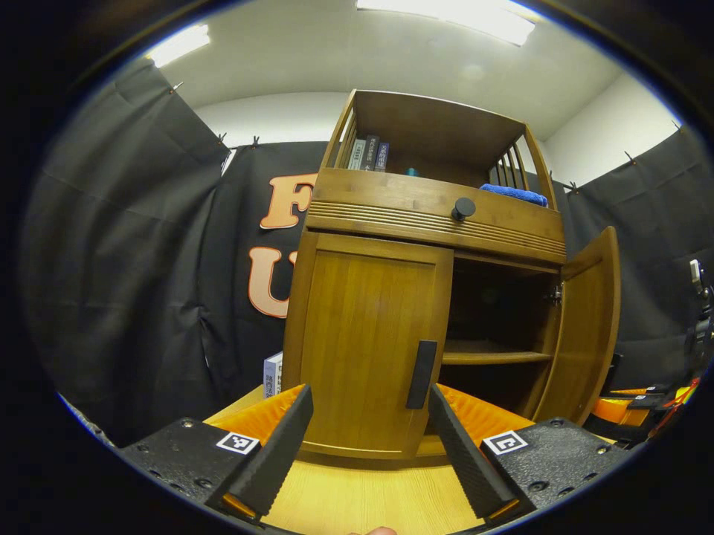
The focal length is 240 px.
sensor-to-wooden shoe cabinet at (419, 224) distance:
40.3 cm
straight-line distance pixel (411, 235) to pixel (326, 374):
31.3 cm
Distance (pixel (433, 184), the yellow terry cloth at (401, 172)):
can't see any yellow terry cloth
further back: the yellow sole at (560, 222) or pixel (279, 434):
yellow sole not visible
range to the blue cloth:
42.4 cm
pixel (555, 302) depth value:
37.2 cm
